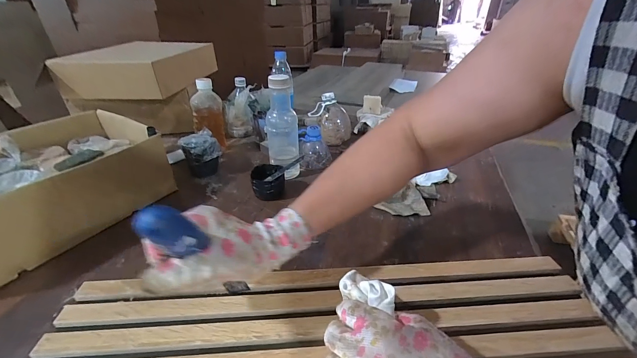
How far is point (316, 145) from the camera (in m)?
0.615
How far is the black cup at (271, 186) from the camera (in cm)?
55.2
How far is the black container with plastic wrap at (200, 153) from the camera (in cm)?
61.6
